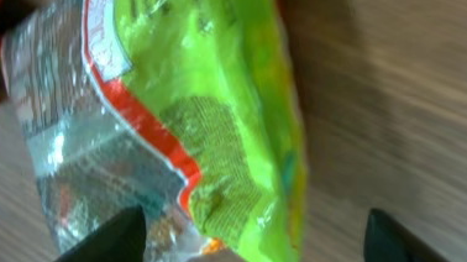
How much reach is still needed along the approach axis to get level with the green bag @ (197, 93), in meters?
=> 0.025m
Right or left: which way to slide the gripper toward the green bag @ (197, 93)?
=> left
